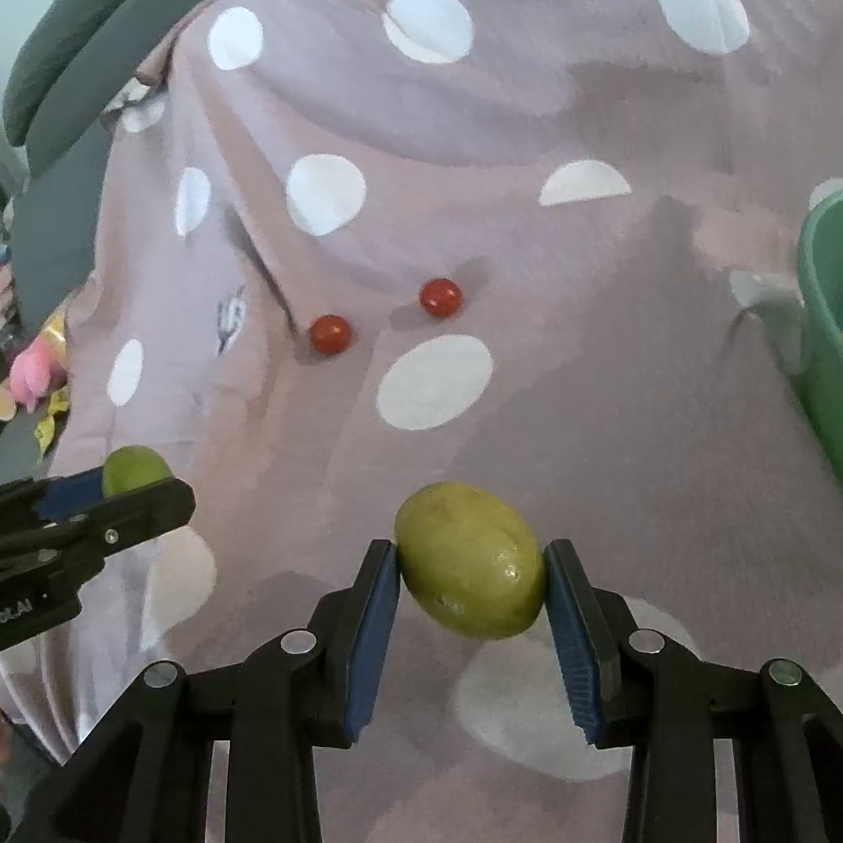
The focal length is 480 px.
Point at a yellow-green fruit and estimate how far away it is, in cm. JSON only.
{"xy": [467, 553], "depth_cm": 10.7}
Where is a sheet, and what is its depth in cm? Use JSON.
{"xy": [592, 113], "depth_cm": 27.9}
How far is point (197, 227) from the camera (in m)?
0.35
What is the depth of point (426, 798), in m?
0.12
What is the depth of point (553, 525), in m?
0.17
